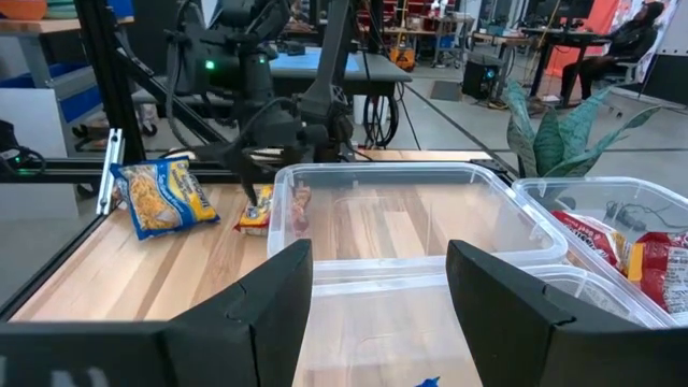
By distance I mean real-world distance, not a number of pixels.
Input: Quick check: how far is point column 73, row 212 from point column 298, row 153? Reply in plain English.
Output: roughly 246.6 centimeters
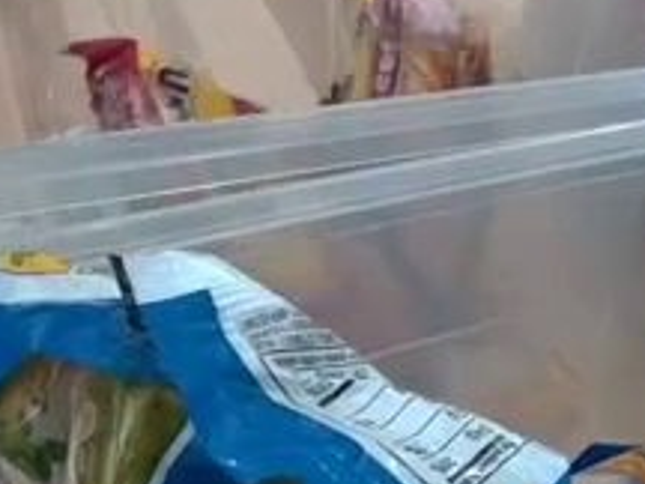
Input: Quick check: how far is point column 180, row 422 from point column 237, row 186? Reply in plain English.
Output: roughly 7.6 centimeters
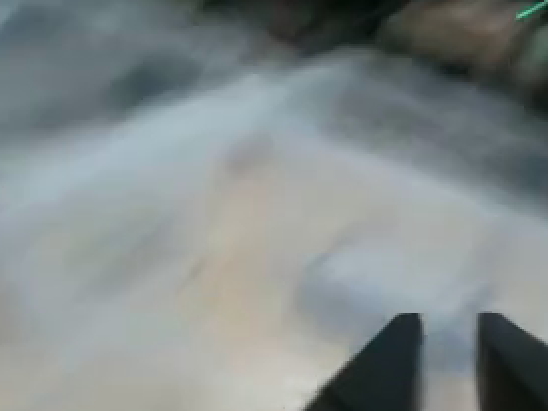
Input: Quick check: how far is point column 525, row 372 from point column 515, row 312? Reply in plain English.
Output: roughly 27.7 centimeters
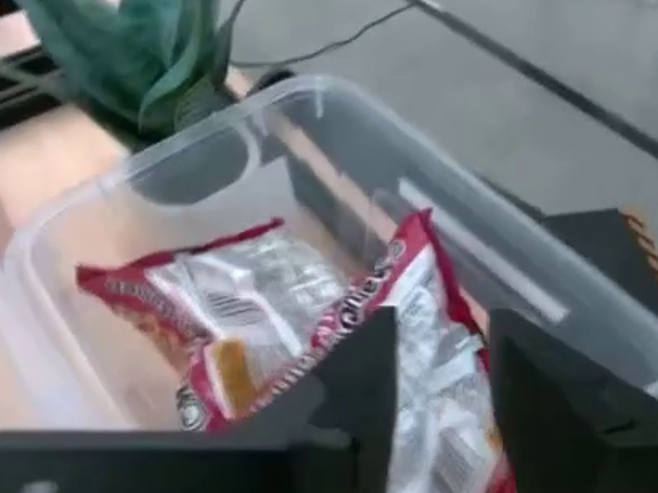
Input: Quick check: how far is point column 140, row 383 from point column 312, row 28? Reply in plain English.
Output: roughly 177.5 centimeters
